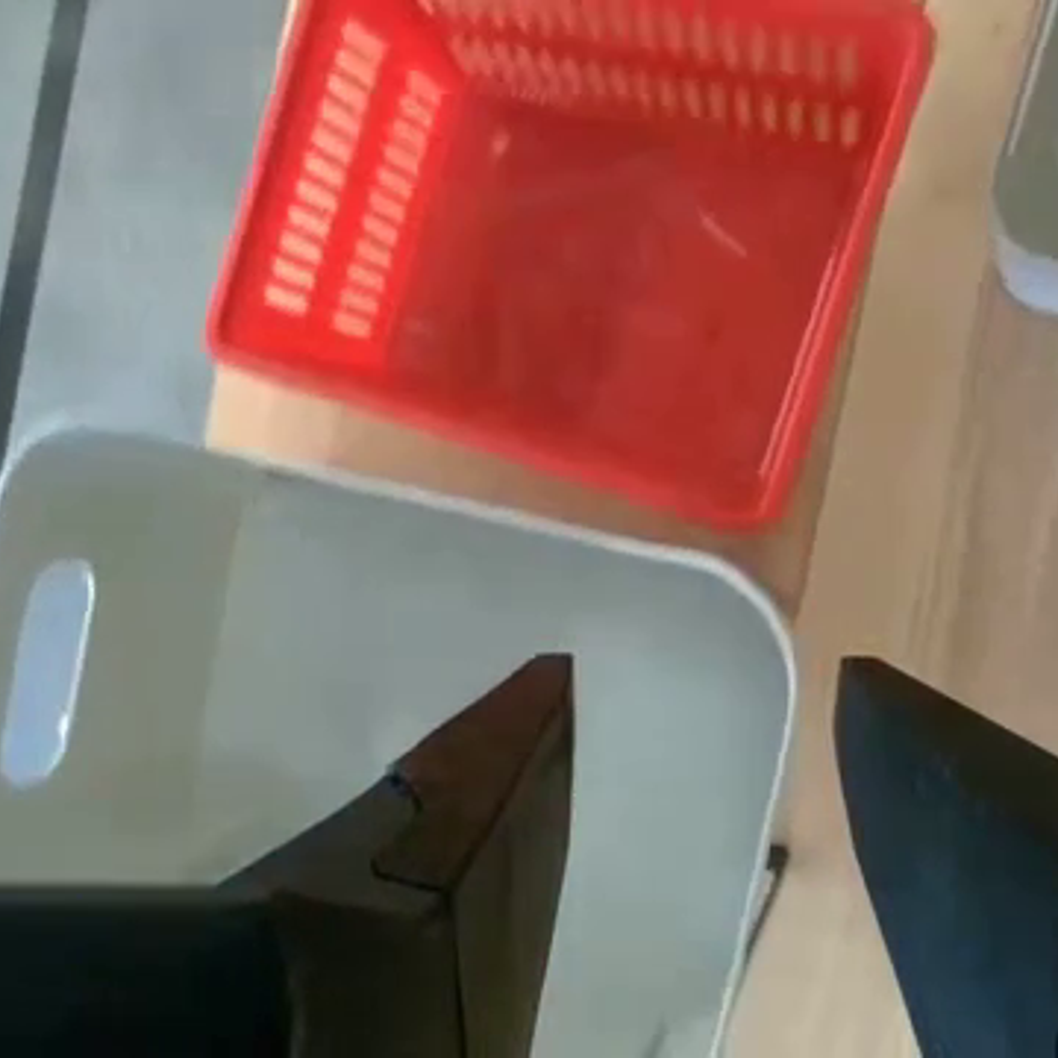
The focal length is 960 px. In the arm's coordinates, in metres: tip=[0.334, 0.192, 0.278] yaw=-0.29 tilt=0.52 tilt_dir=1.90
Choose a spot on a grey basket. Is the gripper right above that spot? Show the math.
Grey basket: at (365, 706)
Where the gripper would land: (892, 629)
Gap right in the image ≈ -0.144 m
Gap up in the image ≈ -0.020 m
Image right, in the arm's axes = (cos(yaw), sin(yaw)) = (cos(-0.29), sin(-0.29)) = (0.958, -0.286)
Image up, in the arm's axes = (-sin(yaw), cos(yaw)) = (0.286, 0.958)
Move = gap right · image right + gap up · image up = -0.144 · (0.958, -0.286) + (-0.020) · (0.286, 0.958) = (-0.144, 0.022) m
Goal = tip + move = (0.334, 0.192) + (-0.144, 0.022) = (0.190, 0.214) m
Distance to move = √((-0.144)² + 0.022²) = 0.146 m
Lined up (within 0.02 m)? 0.146 ≥ 0.02, so no
